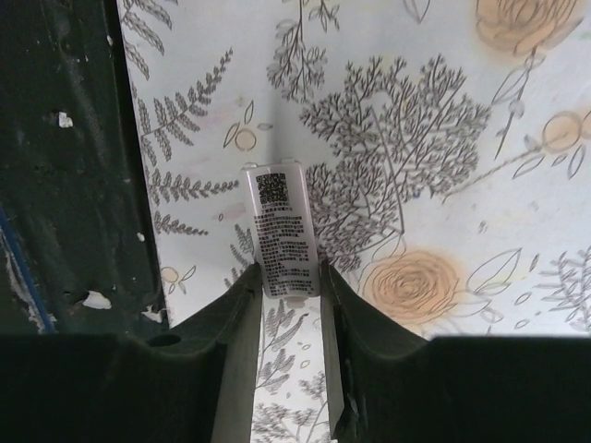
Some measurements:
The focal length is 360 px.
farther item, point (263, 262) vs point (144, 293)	point (144, 293)
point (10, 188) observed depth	14.5 centimeters
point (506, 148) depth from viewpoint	11.8 centimeters
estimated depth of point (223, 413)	6.5 centimeters
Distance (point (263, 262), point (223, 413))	8.2 centimeters
